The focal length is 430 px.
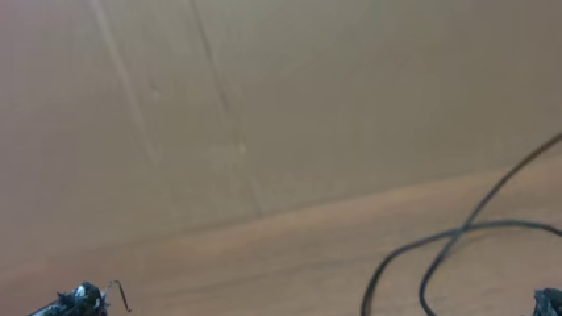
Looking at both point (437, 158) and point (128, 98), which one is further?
point (128, 98)

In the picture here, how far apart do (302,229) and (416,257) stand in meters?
0.186

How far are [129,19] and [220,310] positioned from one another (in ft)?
1.354

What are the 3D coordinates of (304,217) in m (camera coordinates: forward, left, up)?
(0.631, -0.037, -0.088)

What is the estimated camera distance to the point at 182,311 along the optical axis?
1.657 feet

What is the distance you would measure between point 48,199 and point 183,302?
13.89 inches

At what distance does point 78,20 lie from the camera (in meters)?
0.630

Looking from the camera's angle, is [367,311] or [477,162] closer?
[367,311]

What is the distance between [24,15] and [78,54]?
0.089 metres

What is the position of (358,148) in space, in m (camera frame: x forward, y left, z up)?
(0.624, -0.116, 0.015)

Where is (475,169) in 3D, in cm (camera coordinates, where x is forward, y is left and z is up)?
(60.5, -28.9, -1.7)

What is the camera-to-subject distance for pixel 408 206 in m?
0.571

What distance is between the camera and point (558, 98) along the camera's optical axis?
555 mm

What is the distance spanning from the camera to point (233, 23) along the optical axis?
1.954 feet

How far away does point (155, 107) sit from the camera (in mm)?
654

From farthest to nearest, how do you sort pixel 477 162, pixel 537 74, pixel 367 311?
1. pixel 477 162
2. pixel 537 74
3. pixel 367 311

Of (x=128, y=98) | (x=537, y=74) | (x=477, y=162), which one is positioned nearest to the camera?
(x=537, y=74)

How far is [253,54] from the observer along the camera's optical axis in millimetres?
605

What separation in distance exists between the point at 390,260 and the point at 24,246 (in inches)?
24.89

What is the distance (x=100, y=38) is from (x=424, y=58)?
18.05 inches

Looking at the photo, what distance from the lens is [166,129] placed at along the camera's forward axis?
2.175ft

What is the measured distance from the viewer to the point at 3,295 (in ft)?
2.255
